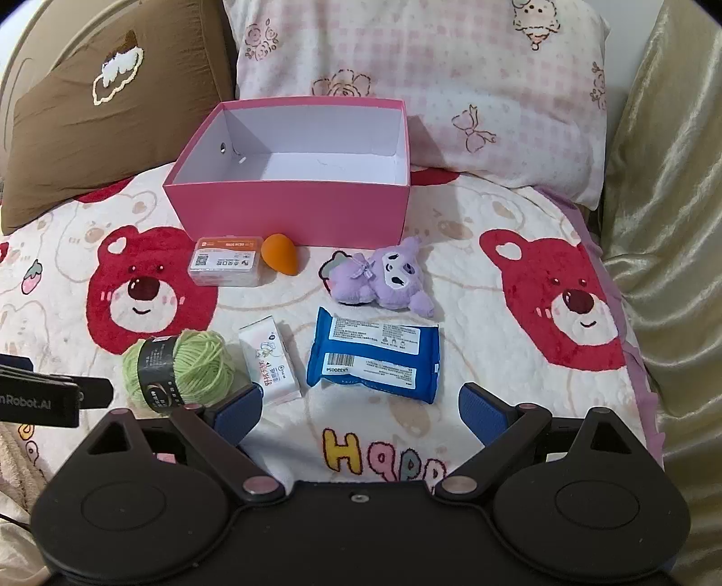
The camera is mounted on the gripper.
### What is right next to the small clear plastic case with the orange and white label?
An orange egg-shaped object

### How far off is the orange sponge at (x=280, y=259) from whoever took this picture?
38.0 centimeters

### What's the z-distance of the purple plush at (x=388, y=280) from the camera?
35.0 centimeters

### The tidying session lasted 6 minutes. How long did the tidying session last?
The tidying session lasted 6 minutes.

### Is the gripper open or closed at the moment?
It is open

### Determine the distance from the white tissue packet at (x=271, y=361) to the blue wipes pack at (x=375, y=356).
10.0 centimeters

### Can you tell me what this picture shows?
A black robot gripper is over a bed with a bear-print blanket, where an empty pink box, a purple plush toy, green yarn, a blue packet and a few other small items are laid out in front of two pillows.

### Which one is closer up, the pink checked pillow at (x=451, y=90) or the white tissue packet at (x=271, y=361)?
the white tissue packet

